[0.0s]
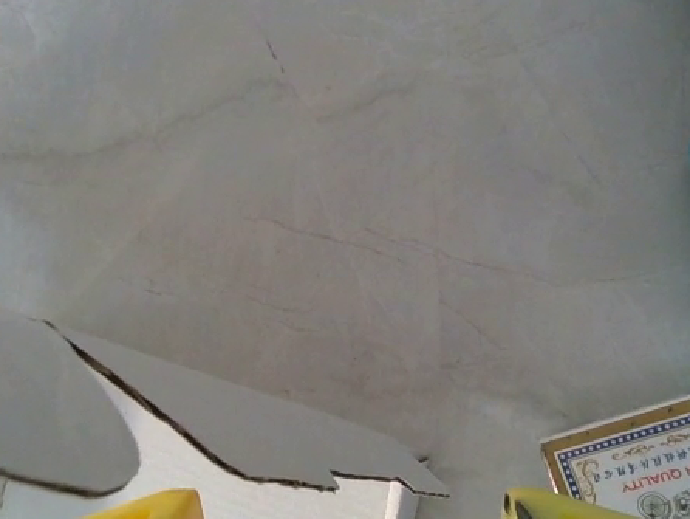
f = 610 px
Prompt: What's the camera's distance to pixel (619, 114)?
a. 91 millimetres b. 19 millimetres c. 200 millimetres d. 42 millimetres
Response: c. 200 millimetres

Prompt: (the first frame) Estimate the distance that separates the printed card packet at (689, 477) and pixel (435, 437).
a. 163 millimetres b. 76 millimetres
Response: b. 76 millimetres

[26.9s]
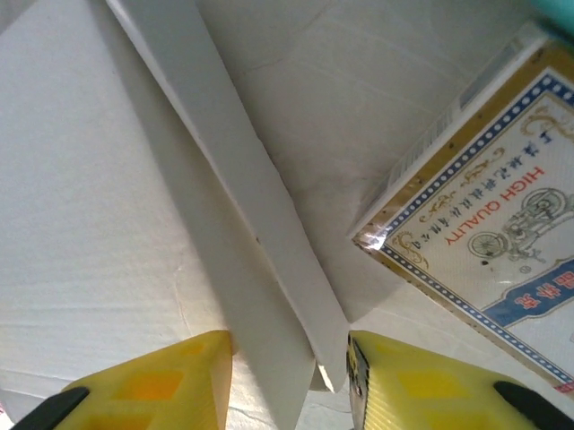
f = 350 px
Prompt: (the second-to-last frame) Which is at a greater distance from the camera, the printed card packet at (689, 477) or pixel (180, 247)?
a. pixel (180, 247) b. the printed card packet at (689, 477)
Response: a. pixel (180, 247)

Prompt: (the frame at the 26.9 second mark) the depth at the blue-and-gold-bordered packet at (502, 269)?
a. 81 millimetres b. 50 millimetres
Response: a. 81 millimetres

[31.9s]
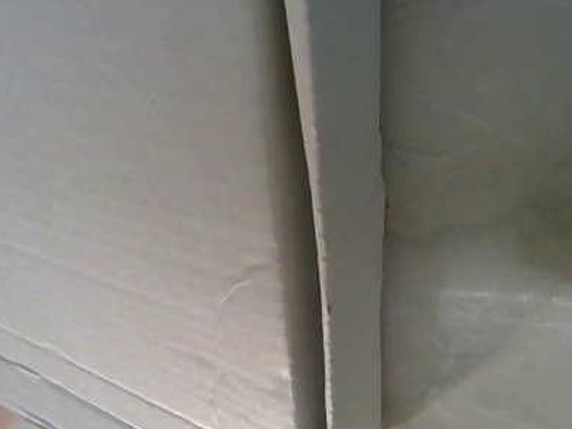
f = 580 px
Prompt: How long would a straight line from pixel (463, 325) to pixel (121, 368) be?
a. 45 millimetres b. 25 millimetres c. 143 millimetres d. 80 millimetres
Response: d. 80 millimetres

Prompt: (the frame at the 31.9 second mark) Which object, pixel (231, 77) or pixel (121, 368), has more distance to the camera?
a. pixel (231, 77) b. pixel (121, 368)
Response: b. pixel (121, 368)

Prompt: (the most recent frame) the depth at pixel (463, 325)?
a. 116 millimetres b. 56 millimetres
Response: a. 116 millimetres

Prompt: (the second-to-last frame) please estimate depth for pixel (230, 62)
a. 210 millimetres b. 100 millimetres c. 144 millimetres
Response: b. 100 millimetres

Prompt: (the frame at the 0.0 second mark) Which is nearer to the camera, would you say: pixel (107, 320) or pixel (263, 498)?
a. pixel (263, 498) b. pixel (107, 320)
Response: a. pixel (263, 498)

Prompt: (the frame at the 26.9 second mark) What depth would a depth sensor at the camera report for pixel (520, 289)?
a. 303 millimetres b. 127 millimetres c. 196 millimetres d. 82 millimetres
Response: d. 82 millimetres

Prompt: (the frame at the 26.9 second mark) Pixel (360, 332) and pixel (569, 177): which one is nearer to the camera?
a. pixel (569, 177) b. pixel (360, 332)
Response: a. pixel (569, 177)

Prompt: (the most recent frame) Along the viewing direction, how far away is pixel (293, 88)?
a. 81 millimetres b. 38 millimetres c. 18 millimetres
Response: a. 81 millimetres

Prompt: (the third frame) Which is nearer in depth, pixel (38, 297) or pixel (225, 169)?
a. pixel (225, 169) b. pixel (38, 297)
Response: a. pixel (225, 169)

